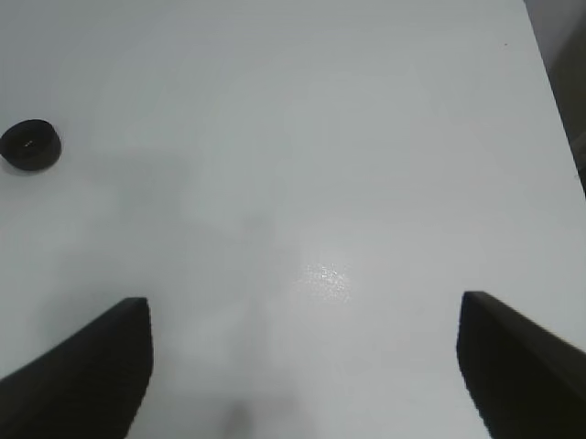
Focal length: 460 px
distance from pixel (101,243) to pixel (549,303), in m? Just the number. 0.364
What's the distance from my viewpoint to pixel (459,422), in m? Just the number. 0.323
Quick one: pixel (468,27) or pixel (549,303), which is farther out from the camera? pixel (468,27)
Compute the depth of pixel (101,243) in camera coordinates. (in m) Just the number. 0.377
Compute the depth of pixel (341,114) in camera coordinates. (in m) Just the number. 0.454
